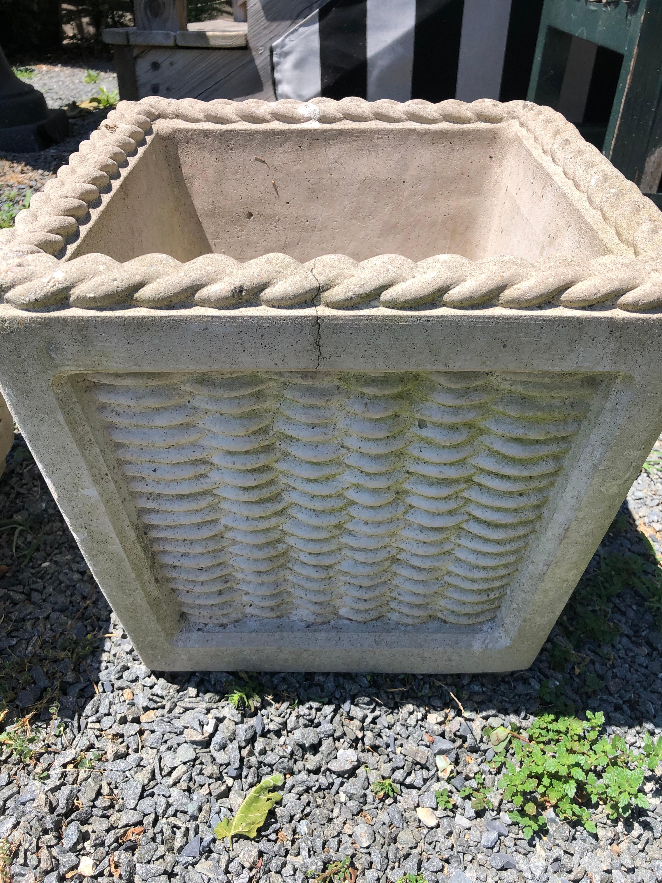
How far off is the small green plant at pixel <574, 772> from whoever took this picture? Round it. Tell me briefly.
It's about 64 centimetres away.
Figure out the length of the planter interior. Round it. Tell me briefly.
Roughly 42 centimetres at its longest.
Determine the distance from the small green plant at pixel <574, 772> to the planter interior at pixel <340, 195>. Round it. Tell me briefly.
Best guess: 53 centimetres.
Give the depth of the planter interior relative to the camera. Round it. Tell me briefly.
Looks like 79 centimetres.
